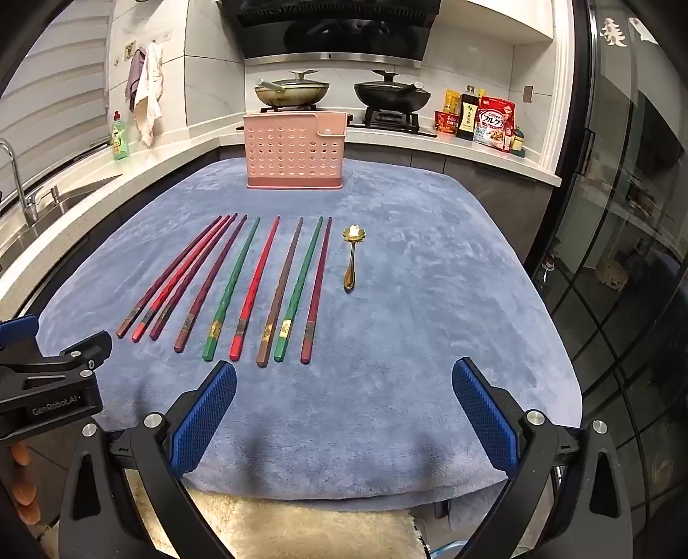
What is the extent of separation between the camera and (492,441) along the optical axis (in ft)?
0.227

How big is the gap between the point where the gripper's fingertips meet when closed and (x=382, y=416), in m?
0.073

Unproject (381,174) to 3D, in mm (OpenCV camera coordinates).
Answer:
(82, -265, 572)

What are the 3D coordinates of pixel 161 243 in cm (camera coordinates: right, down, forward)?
(-26.5, -6.6, 31.3)

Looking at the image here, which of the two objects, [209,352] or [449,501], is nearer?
[449,501]

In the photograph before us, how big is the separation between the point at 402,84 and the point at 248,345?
1092 mm

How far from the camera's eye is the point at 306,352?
0.204 m

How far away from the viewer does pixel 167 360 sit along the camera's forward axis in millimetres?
186

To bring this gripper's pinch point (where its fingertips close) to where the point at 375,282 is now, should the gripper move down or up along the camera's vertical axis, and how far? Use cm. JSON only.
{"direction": "up", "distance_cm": 4.3}

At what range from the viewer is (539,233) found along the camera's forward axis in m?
0.967

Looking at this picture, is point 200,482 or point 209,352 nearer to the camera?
point 200,482

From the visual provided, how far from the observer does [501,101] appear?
805 millimetres

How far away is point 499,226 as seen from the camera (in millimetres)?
946

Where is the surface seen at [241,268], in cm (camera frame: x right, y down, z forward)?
(-11.7, -2.3, 28.2)

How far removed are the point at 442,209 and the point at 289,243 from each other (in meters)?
0.287

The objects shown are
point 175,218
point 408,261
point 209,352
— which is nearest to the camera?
point 209,352

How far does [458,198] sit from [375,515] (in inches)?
21.03

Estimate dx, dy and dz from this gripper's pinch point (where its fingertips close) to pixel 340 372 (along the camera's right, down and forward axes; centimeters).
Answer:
(-0.5, 2.7, 6.9)

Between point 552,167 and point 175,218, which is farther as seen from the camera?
point 552,167

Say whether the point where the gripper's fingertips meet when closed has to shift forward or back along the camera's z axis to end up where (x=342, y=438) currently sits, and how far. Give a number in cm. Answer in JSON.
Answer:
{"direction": "forward", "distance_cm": 2.8}

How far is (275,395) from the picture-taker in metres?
0.178

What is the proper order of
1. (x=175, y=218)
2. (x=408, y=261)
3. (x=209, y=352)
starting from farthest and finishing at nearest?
1. (x=175, y=218)
2. (x=408, y=261)
3. (x=209, y=352)

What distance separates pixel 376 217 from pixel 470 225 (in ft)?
0.538

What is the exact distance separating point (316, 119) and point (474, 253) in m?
0.333

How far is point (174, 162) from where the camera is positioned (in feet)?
1.818

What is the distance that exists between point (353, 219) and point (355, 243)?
66 millimetres

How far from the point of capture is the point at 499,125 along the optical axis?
2.856ft
